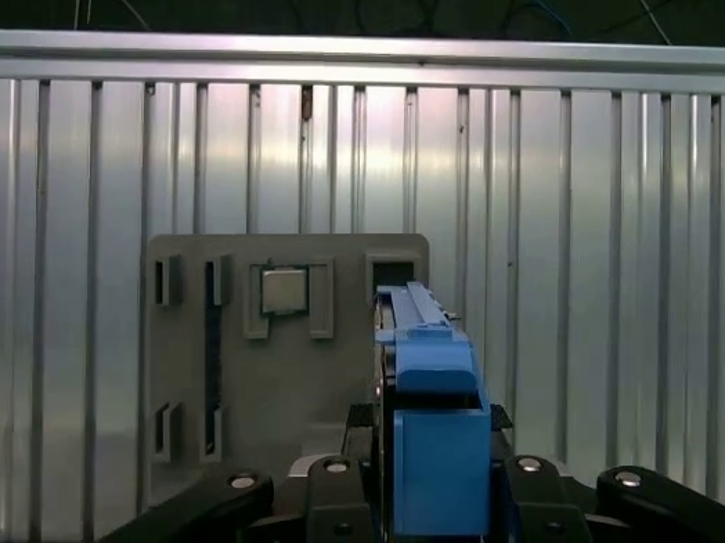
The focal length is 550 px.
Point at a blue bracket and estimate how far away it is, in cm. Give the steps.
Position in the image: (440, 442)
Edge pixels: (394, 413), (488, 405)
Size in pixels = √((488 − 394)² + (413 − 405)²) = 94 px
Real size ≈ 2.1 cm
Distance from the camera = focal length × real size ÷ size in pixels = 550 × 2.1 ÷ 94 = 12.3 cm
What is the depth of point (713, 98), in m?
0.43
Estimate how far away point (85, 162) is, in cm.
41.4
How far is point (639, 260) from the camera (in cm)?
42.5
